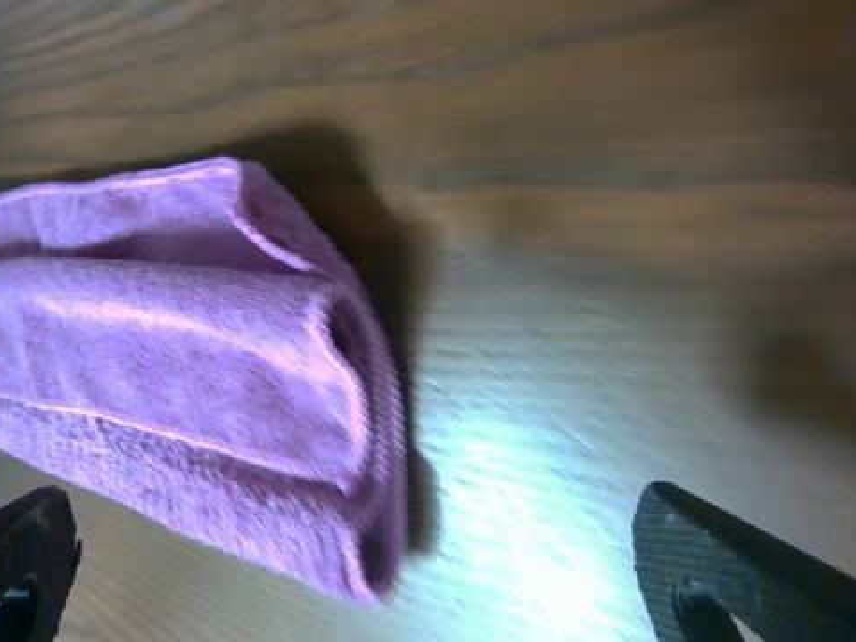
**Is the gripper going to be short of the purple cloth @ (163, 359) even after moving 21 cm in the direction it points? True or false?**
False.

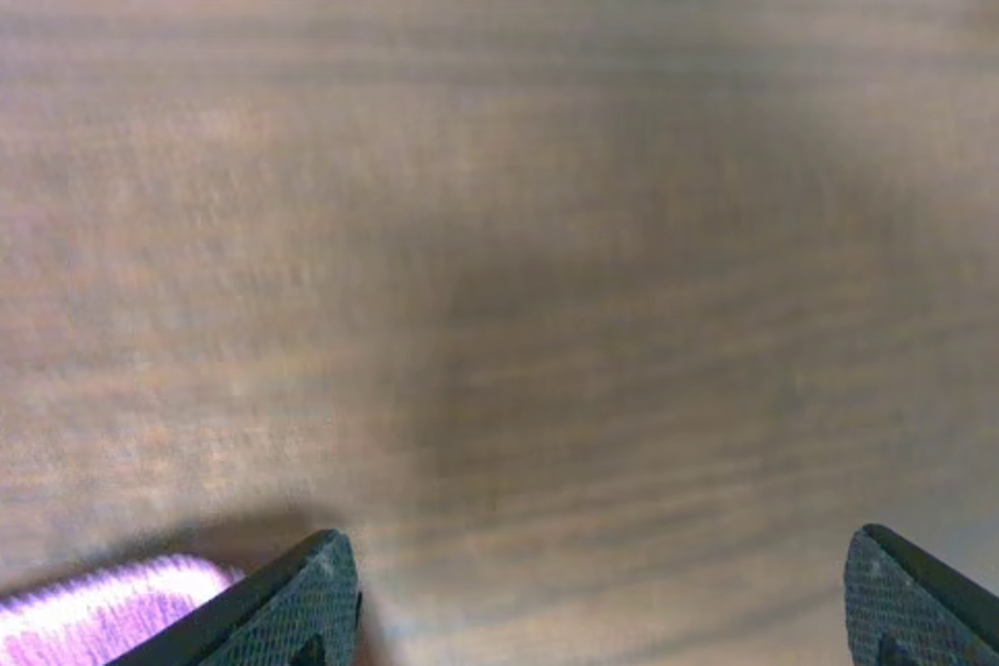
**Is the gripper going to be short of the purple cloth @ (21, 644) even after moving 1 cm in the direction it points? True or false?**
True.

